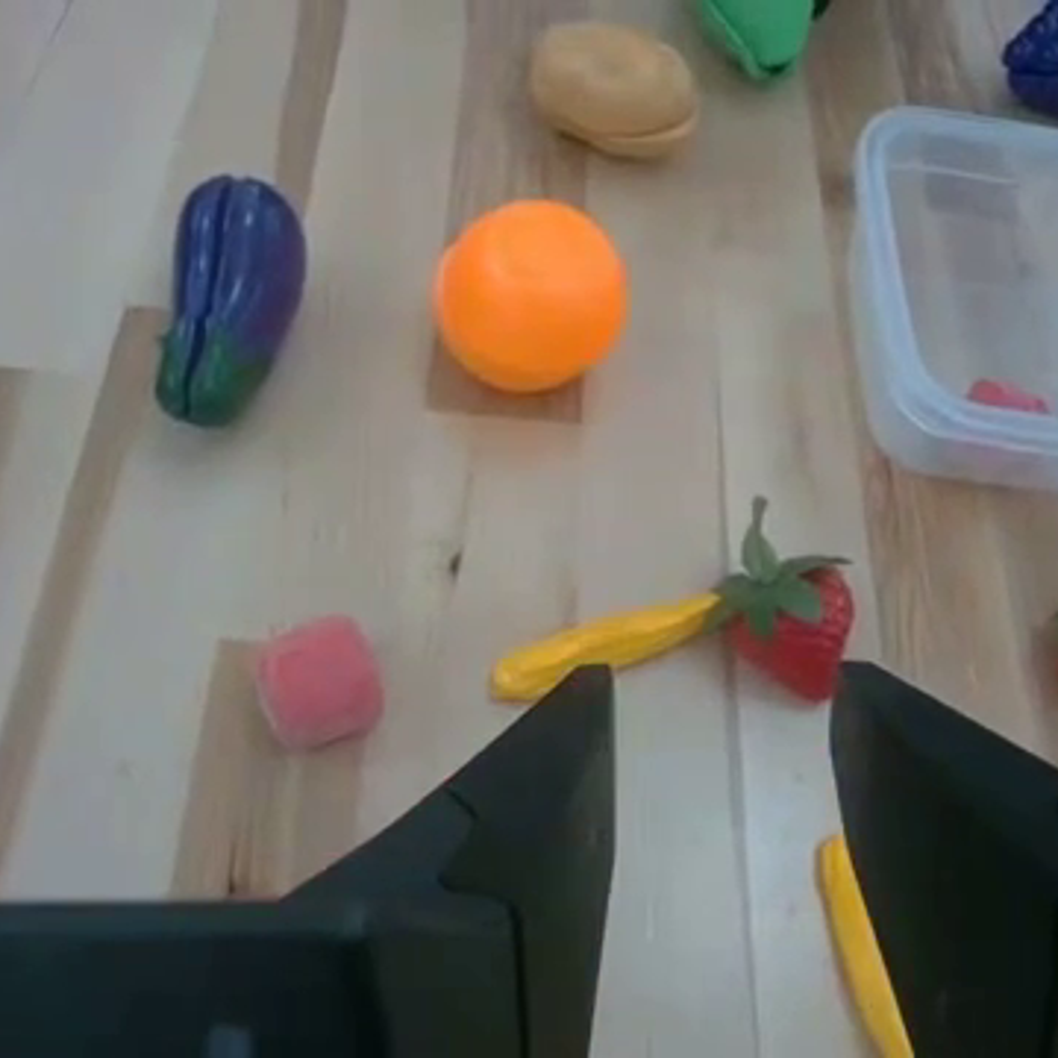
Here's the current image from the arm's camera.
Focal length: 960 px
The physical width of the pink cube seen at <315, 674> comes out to 2.5 centimeters.
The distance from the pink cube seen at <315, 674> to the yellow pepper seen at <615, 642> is 7.4 centimeters.
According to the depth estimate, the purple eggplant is 25.5 centimeters from the camera.
